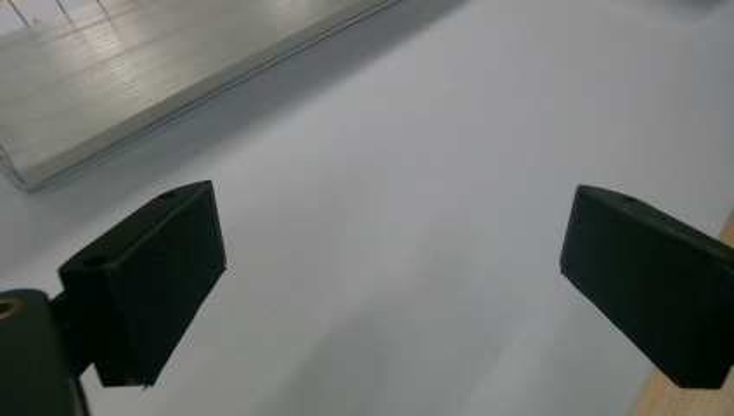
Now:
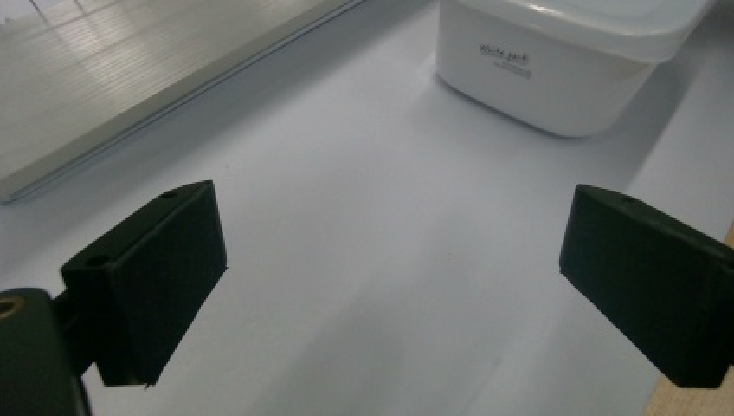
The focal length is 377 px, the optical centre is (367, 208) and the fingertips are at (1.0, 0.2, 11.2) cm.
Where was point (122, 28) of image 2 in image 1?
[144, 31]
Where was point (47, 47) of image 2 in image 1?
[73, 47]
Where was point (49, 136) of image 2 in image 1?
[75, 129]
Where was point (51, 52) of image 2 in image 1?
[76, 52]
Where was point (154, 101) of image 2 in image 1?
[176, 99]
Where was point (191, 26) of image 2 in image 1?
[211, 31]
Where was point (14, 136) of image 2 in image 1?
[42, 128]
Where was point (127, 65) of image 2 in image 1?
[150, 65]
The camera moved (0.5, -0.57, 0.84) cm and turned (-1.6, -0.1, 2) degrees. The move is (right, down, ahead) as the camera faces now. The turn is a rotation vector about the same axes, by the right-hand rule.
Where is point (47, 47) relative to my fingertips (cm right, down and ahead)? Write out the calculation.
Match in image 1: (73, 47)
Lens distortion: small
Corrected for the turn = (73, 47) rotated by (1.6, 0.1, -2) degrees = (65, 45)
Disparity in x = 65 - 47 = 18 px
Pixels from centre = 65 - 367 = -302 px
Depth = (focal length * move right - pixels from centre * move ahead) / disparity = (377 * 0.5 - (-302) * 0.84) / 18 = (188.5 - (-253.68)) / 18 = 442.18 / 18 = 24.6 cm
Right of the camera: about -21.1 cm
Down from the camera: about -10.6 cm
From the fingertips = (right, down, depth) - fingertips = (-21.1, -10.6, 24.6) - (1.0, 0.2, 11.2) = (-22.1, -10.8, 13.4) cm
Between the fingers? no
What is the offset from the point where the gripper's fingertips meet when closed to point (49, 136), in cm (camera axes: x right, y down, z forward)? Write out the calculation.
Match in image 1: (75, 129)
Lens distortion: small
Corrected for the turn = (75, 129) rotated by (1.6, 0.1, -2) degrees = (72, 128)
Disparity in x = 72 - 49 = 23 px
Pixels from centre = 72 - 367 = -295 px
Depth = (focal length * move right - pixels from centre * move ahead) / disparity = (377 * 0.5 - (-295) * 0.84) / 23 = (188.5 - (-247.8)) / 23 = 436.3 / 23 = 19.0 cm
Right of the camera: about -16.2 cm
Down from the camera: about -3.7 cm
From the fingertips = (right, down, depth) - fingertips = (-16.2, -3.7, 19.0) - (1.0, 0.2, 11.2) = (-17.2, -3.9, 7.8) cm
Between the fingers? no
